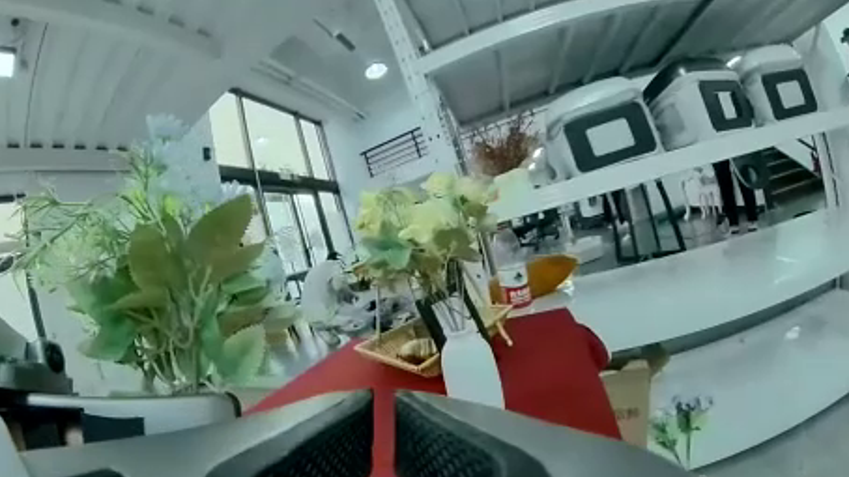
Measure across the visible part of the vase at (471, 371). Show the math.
Real size ~ 5.7 cm
Endpoints: (444, 377), (496, 367)
Size in the image = sqrt((496 - 444)**2 + (377 - 367)**2) = 53 px
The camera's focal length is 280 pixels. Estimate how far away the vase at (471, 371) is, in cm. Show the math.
Depth = focal length * real size / size in the image = 280 * 5.7 / 53 = 30.1 cm
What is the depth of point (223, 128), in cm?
406.9
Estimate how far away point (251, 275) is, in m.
0.178
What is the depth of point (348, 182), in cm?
663.9
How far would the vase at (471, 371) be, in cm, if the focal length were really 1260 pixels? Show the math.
Depth = focal length * real size / size in the image = 1260 * 5.7 / 53 = 135.5 cm
